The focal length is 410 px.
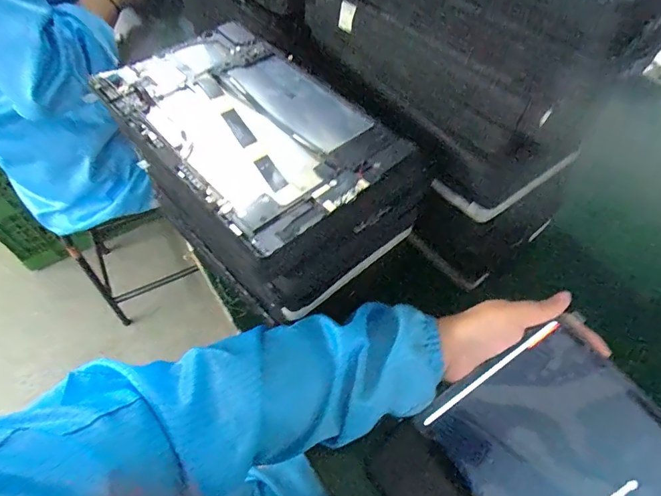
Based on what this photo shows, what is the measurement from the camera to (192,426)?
0.881ft

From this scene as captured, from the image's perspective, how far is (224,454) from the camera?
10.66 inches

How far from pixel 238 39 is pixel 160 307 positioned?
40.26 inches

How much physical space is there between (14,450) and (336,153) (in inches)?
9.82

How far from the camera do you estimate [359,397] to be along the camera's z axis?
0.304 m

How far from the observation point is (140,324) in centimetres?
126.2

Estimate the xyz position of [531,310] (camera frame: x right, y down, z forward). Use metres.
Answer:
(0.164, 0.051, 0.328)

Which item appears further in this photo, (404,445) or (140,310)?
(140,310)

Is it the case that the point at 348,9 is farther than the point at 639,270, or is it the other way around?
the point at 639,270

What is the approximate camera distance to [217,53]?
14.43 inches

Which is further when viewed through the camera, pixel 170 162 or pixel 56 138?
pixel 56 138

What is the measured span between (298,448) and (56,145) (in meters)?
0.688

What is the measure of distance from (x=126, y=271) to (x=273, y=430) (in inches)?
51.56

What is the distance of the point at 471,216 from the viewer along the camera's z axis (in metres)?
0.355

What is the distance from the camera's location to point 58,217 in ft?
2.901

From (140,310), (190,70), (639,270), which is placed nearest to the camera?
(190,70)

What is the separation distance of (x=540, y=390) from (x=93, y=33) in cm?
69.6

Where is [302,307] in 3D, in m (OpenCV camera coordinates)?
(-0.023, 0.049, 0.332)

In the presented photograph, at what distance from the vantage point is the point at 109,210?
2.746 feet

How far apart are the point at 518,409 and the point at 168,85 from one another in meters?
0.389

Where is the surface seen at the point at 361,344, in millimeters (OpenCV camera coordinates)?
(24, 74, 313)

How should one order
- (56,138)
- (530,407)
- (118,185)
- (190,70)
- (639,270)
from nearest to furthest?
(530,407)
(190,70)
(639,270)
(56,138)
(118,185)

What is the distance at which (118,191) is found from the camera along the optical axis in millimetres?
822
